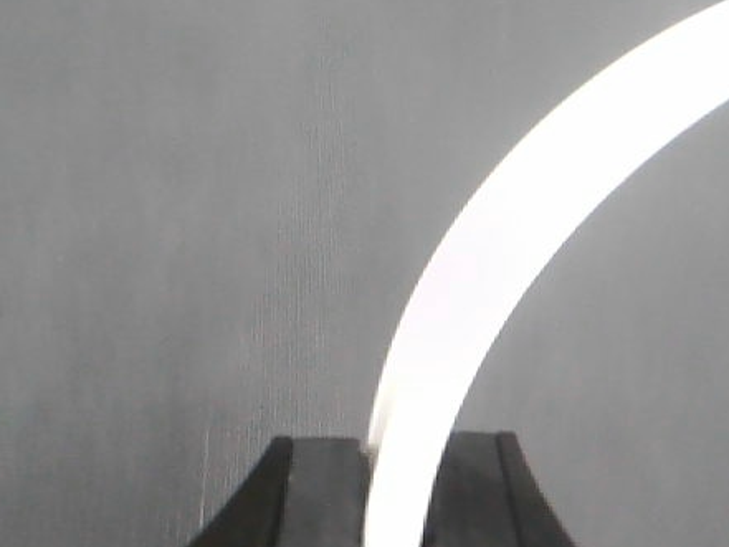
From the viewpoint of this photo, the point at 453,10 is 0.624 m away.
In camera coordinates, the point at 258,278 has a depth of 0.461 m.
Measured point to point, the point at 258,278 and the white arched strip at 529,220 are 0.373 m apart.
